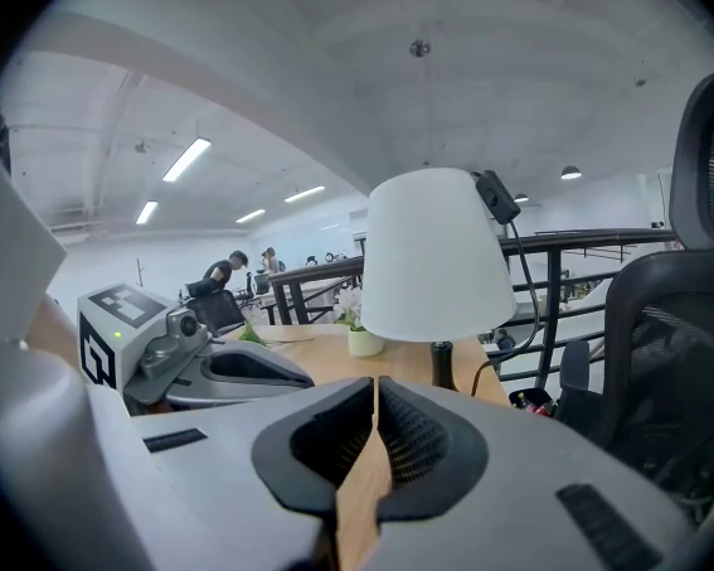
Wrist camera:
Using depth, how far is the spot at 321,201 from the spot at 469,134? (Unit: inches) approximately 174.8 in
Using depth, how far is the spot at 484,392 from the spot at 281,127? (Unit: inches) approximately 79.3 in
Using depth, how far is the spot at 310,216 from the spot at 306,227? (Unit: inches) approximately 14.8 in
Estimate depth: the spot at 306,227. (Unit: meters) approximately 5.810 m
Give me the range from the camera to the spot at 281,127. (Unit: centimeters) approximately 128.1 cm
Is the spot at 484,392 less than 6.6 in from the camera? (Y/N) N
